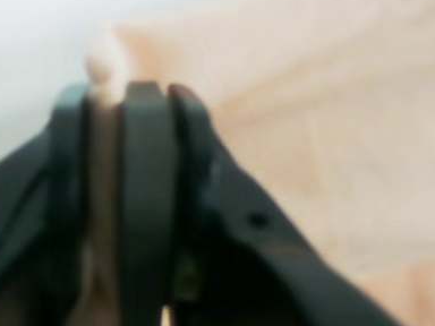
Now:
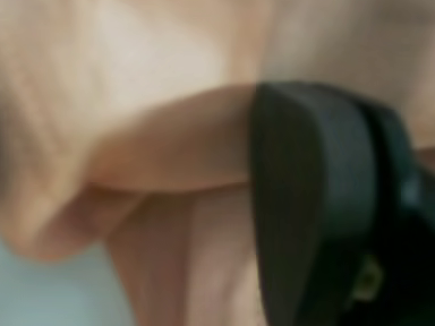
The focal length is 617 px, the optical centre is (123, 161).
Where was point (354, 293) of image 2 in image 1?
on the gripper
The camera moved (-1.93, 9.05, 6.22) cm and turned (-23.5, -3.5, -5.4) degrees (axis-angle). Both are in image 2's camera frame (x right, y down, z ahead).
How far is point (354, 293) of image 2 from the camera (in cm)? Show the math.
Match in image 1: it moves with the camera, so can't triangulate
Estimated depth ≈ 8.4 cm
